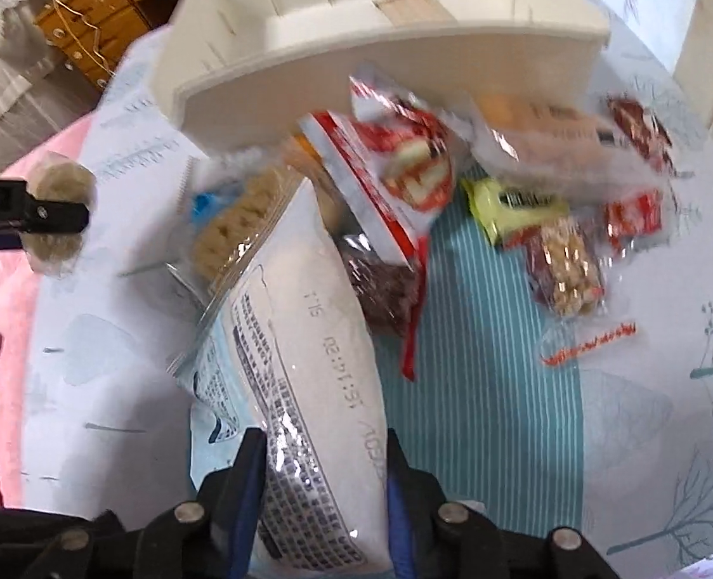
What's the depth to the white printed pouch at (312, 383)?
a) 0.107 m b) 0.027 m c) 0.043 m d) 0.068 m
a

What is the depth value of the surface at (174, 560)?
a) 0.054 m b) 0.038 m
a

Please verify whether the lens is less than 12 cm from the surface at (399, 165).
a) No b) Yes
a

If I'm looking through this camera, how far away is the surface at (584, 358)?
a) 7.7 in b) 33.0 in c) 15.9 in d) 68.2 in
a

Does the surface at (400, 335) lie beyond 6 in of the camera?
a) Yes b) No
a

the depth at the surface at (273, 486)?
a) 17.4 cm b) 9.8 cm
b

